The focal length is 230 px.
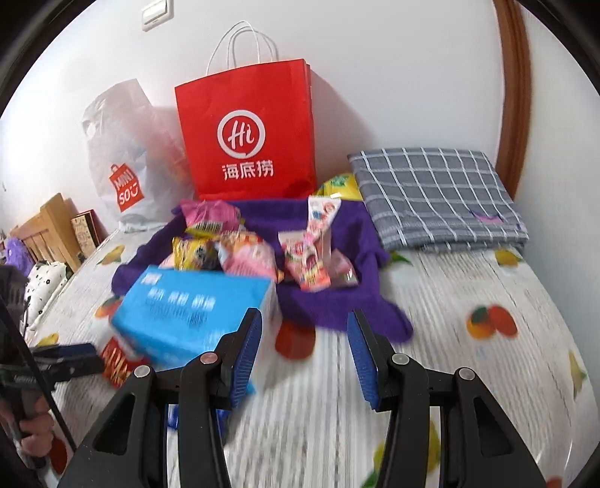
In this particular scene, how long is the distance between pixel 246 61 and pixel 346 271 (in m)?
0.43

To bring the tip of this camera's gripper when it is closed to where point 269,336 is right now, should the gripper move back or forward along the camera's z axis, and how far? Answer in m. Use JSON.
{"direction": "forward", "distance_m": 0.060}

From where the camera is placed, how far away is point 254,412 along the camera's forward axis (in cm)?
15.2

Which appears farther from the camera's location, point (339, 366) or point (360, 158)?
point (360, 158)

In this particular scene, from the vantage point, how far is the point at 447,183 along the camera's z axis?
1.203ft

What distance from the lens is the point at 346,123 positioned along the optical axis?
404 mm

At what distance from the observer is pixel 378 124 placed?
395mm

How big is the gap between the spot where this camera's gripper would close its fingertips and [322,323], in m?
0.09

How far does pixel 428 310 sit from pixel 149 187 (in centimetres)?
49.4

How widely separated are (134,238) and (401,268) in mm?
507

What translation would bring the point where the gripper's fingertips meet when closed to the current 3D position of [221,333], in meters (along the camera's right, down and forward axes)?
(-0.061, 0.019, 0.022)

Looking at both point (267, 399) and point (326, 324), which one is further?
point (326, 324)

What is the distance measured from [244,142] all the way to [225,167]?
61 mm

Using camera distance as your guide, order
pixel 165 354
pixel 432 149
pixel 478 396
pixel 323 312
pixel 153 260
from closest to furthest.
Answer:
pixel 478 396 → pixel 165 354 → pixel 323 312 → pixel 153 260 → pixel 432 149

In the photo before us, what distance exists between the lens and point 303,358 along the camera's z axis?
0.636ft

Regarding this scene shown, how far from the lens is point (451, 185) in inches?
14.34

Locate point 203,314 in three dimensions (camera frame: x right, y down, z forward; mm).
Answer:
(-80, 46, 164)

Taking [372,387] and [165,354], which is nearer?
[372,387]

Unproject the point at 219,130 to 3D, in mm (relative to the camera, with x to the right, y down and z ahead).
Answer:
(-143, -208, 326)

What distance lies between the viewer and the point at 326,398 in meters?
0.16

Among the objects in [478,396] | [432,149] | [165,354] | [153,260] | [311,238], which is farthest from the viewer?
[432,149]

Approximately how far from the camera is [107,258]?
1.139 feet

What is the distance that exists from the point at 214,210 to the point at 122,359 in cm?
21.3

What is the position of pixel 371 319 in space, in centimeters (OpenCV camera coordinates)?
(6.1, 5.8, 20.0)

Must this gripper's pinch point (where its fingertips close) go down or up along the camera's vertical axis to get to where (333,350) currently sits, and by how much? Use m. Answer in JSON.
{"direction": "down", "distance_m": 0.051}

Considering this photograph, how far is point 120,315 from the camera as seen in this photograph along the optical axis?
163 mm

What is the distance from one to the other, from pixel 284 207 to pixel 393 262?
0.652 feet
